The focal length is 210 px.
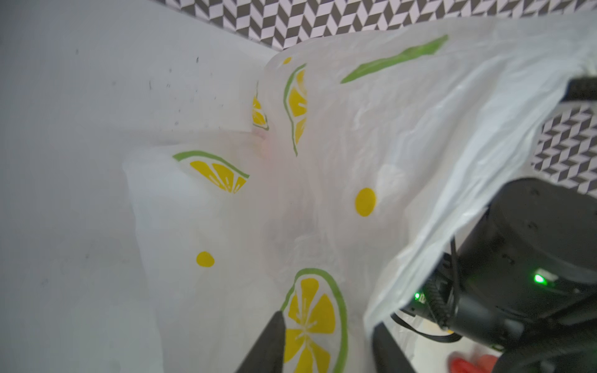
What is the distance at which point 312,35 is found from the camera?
1.480ft

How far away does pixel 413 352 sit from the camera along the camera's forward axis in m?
0.315

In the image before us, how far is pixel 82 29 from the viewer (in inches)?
12.31

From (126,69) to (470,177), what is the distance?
0.450 m

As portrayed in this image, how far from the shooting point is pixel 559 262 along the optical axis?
0.331ft

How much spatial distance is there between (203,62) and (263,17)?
155 mm

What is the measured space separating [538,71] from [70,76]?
466 mm

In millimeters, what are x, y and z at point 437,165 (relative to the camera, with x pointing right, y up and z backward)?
(42, 11, -71)

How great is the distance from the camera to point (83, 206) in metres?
0.233

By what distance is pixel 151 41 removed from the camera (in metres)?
0.350

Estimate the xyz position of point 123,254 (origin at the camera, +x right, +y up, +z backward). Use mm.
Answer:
(-213, -58, -231)

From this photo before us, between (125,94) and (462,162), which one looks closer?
(462,162)

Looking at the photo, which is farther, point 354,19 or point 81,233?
point 354,19

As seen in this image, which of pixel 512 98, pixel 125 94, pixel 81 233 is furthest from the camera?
pixel 125 94

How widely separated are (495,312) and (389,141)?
13.9 centimetres

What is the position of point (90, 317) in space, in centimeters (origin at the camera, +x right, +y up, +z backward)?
(-22.1, -11.0, -20.4)

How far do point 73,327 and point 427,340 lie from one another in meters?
0.440

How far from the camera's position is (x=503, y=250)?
11.8 centimetres

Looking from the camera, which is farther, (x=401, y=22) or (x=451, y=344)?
(x=401, y=22)

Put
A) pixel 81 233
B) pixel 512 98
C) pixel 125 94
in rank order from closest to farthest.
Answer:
pixel 512 98
pixel 81 233
pixel 125 94

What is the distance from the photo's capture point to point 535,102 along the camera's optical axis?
6.4 centimetres

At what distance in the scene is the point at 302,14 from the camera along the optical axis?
42.0 centimetres

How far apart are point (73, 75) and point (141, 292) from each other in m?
0.291
